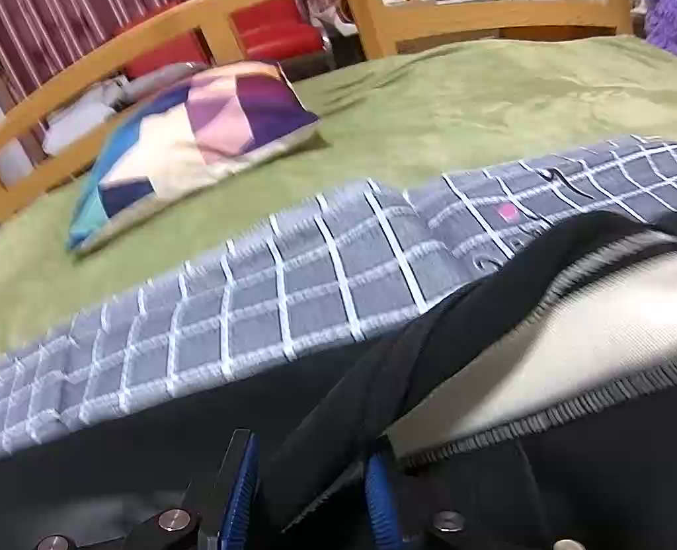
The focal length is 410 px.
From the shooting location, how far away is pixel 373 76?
0.625m

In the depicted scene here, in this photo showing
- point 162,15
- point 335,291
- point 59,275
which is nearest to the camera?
point 335,291

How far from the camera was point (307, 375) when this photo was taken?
7.91 inches

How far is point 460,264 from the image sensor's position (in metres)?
0.249

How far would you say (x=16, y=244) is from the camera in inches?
24.87

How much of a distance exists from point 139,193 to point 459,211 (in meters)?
0.373

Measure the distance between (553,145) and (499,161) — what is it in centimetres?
7.3

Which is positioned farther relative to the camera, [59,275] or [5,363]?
[59,275]

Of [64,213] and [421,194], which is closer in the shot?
[421,194]

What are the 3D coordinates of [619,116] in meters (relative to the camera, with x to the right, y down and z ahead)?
(0.357, -0.218, 0.403)

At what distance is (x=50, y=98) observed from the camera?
0.623 metres

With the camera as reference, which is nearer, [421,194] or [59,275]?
[421,194]

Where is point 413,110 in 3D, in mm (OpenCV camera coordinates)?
(99, -219, 501)

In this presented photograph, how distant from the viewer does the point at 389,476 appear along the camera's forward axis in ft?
0.279

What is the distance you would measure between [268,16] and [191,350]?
1.805 meters

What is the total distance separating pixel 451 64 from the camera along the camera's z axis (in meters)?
0.610

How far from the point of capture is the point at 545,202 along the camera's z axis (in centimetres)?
28.3

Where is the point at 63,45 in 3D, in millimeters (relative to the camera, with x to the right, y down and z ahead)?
(-1349, -1263, 1503)

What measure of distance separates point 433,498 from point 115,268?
433 mm

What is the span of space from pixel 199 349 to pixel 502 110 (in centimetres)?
44.3

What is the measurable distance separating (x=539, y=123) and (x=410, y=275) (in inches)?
11.99

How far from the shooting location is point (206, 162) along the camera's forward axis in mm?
467

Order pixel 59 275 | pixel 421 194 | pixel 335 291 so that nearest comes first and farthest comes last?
pixel 335 291
pixel 421 194
pixel 59 275
